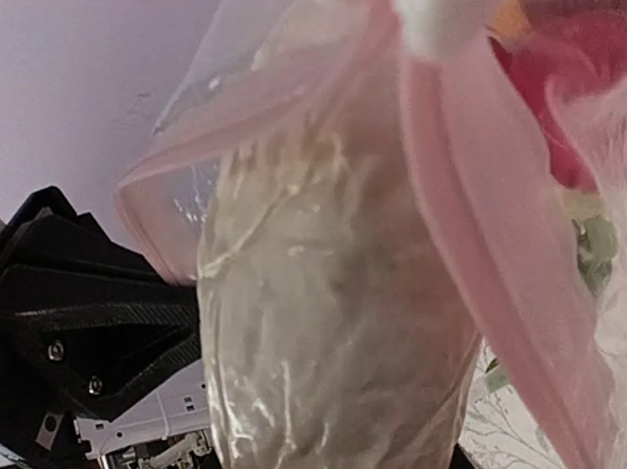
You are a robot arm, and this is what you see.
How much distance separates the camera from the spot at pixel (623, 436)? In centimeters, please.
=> Somewhere near 22.6 centimeters.
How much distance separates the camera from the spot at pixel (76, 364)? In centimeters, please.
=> Somewhere near 13.1 centimeters.
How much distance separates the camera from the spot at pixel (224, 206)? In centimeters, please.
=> Somewhere near 7.0 centimeters.
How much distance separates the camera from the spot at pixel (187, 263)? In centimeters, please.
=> Somewhere near 11.8 centimeters.
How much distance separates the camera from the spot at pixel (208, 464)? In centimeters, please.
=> Somewhere near 7.8 centimeters.
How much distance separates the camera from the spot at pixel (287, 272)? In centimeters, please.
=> Somewhere near 6.4 centimeters.
